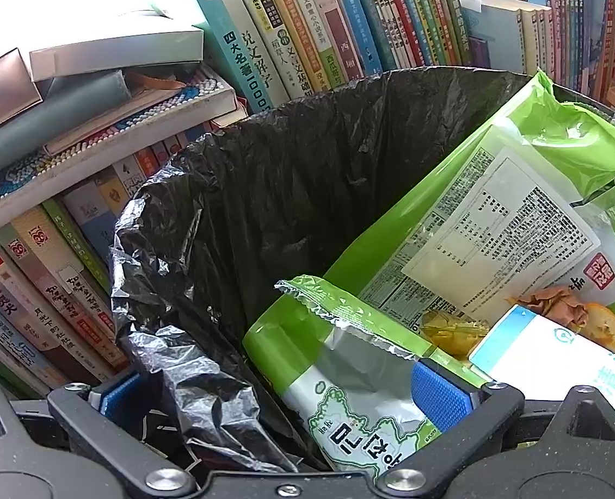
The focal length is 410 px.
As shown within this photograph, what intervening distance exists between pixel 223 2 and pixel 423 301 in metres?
0.233

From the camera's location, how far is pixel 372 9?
272mm

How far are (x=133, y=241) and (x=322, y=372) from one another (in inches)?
4.54

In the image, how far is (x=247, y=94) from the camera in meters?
0.248

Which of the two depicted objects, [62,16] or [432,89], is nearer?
[432,89]

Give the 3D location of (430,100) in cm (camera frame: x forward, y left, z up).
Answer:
(23.3, -7.6, 9.2)

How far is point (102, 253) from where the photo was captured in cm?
26.5

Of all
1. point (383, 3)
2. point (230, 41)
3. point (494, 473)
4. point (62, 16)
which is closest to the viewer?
point (494, 473)

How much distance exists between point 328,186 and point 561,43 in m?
0.313

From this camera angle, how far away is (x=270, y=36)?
10.02 inches

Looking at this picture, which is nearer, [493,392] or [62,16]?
[493,392]

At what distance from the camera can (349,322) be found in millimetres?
187

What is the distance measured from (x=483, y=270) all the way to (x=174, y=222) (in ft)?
0.573

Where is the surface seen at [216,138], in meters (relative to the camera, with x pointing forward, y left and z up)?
(0.199, 0.046, 0.057)

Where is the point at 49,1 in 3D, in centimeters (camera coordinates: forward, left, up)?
(32.1, 28.0, 28.0)

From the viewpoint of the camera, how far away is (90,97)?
0.624 feet

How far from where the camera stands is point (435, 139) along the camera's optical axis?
243 mm

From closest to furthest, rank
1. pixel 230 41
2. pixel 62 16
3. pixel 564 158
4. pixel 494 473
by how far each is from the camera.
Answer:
pixel 494 473
pixel 564 158
pixel 230 41
pixel 62 16

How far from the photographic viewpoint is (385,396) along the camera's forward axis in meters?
0.187

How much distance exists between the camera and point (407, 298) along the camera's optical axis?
24.7 cm

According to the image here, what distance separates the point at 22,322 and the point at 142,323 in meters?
0.217

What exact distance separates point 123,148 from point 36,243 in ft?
0.302
